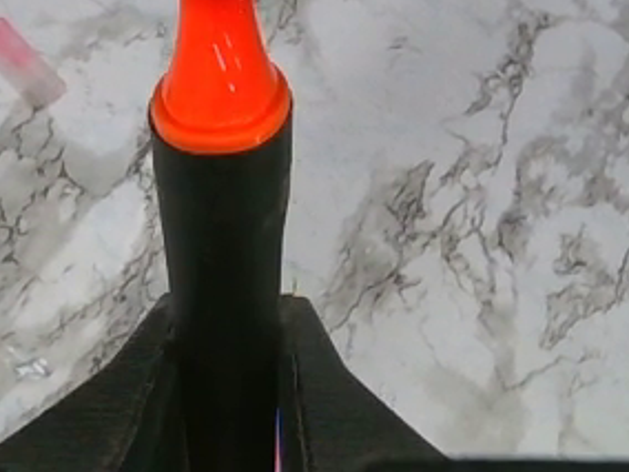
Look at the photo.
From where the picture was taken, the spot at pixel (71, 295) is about 0.324 m away.
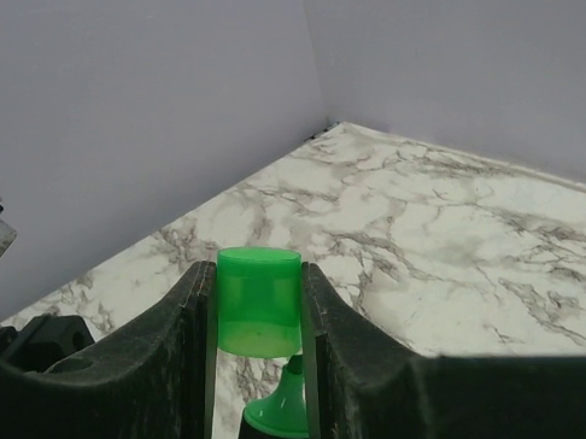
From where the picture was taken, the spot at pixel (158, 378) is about 0.069 m away.
